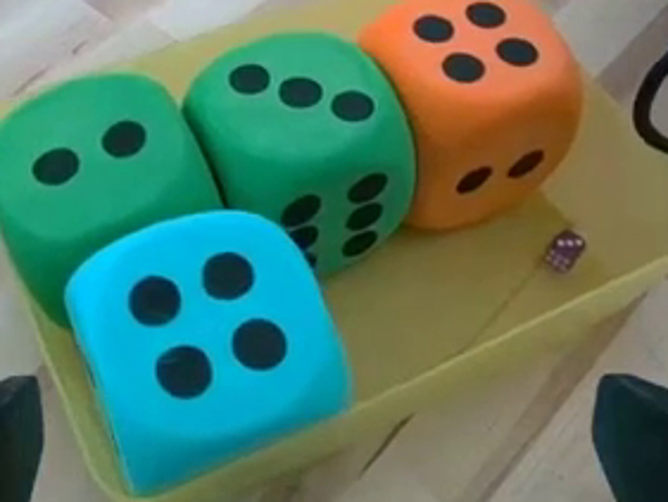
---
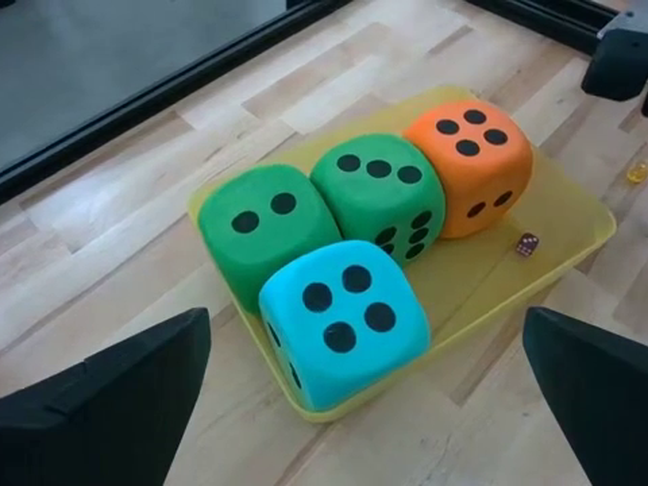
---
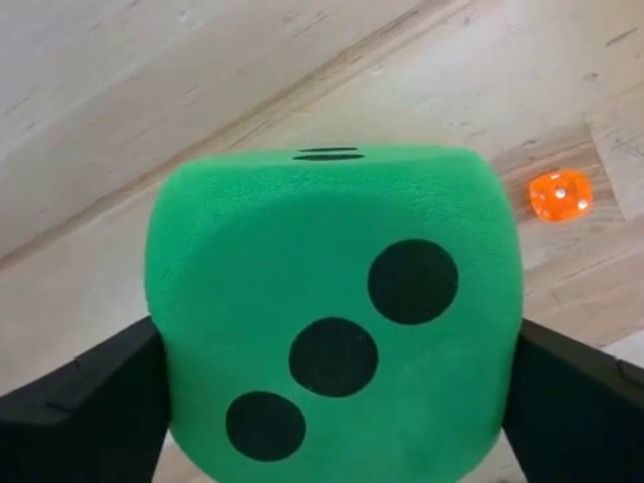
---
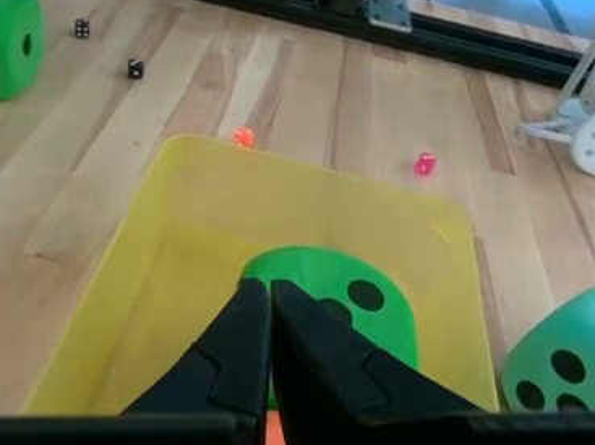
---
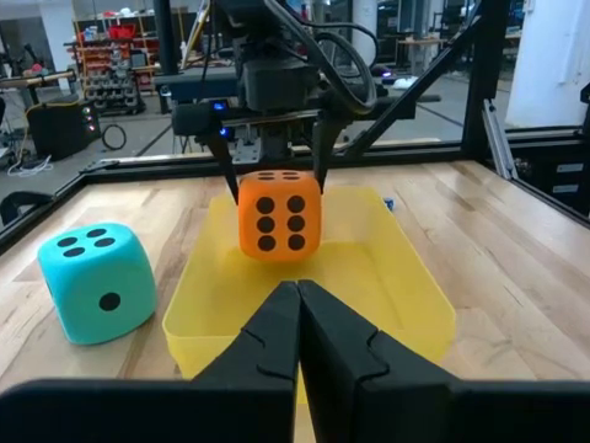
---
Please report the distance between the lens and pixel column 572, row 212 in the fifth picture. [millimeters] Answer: 538 mm
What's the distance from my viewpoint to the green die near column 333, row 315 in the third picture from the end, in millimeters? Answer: 84 mm
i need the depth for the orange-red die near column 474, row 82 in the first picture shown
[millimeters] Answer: 316 mm
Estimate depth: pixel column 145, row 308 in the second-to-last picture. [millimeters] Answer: 301 mm
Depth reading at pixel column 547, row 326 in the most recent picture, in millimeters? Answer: 339 mm
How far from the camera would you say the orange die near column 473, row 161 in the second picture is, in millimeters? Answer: 305 mm
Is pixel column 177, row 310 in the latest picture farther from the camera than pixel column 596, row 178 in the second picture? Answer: no
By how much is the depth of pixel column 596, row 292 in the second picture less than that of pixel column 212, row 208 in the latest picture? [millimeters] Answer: 105 mm
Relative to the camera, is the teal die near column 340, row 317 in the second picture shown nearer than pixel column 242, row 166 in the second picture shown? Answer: yes
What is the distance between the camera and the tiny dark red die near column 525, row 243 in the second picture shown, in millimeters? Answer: 352 mm
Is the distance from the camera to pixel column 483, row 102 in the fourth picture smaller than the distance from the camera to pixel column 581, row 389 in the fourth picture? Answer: no
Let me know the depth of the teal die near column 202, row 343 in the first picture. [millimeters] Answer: 237 mm
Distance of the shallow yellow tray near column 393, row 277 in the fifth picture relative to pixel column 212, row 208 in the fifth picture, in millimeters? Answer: 207 mm
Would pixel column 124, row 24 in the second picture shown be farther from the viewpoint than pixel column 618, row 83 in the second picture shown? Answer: yes
